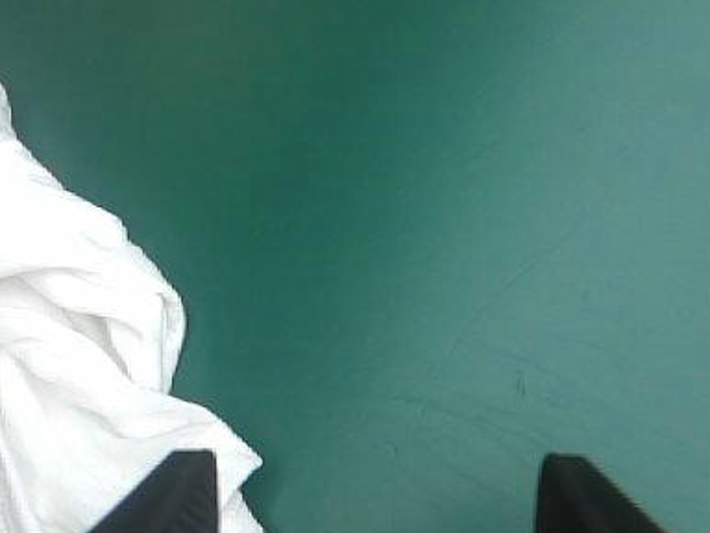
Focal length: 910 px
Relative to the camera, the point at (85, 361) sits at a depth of 0.32 m.
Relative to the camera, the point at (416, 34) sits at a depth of 0.35 m.
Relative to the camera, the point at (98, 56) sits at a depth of 0.36 m.
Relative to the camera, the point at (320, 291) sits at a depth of 0.32 m.
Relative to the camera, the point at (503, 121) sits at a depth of 0.33 m.
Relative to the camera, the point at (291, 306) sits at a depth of 0.32 m.
